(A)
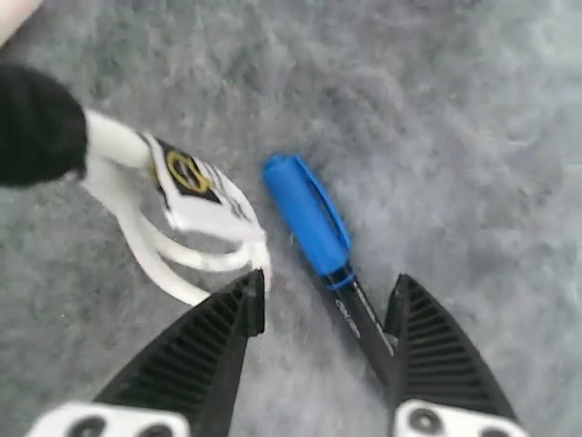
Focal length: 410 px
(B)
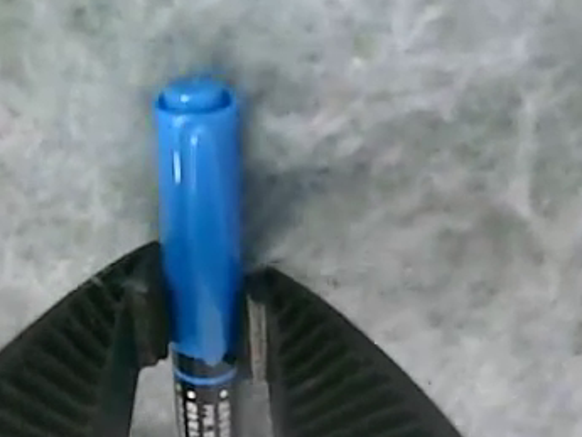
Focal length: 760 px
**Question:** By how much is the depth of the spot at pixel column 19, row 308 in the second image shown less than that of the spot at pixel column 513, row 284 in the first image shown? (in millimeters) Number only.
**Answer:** 29

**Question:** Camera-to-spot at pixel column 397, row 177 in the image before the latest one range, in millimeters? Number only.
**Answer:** 147

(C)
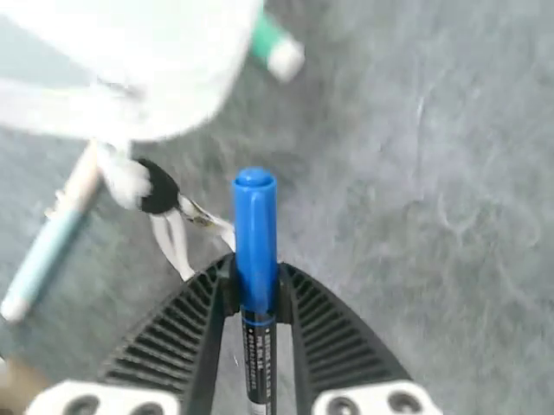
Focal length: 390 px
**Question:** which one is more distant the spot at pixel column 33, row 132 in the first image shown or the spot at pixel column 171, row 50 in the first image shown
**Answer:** spot at pixel column 171, row 50 in the first image shown

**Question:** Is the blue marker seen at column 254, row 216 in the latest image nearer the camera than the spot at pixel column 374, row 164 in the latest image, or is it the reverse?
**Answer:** blue marker seen at column 254, row 216 in the latest image

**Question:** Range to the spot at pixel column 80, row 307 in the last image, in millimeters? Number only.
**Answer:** 227

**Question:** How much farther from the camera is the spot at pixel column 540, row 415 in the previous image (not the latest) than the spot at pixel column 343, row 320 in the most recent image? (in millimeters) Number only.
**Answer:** 37

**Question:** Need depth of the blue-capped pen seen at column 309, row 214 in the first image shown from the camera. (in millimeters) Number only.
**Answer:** 136

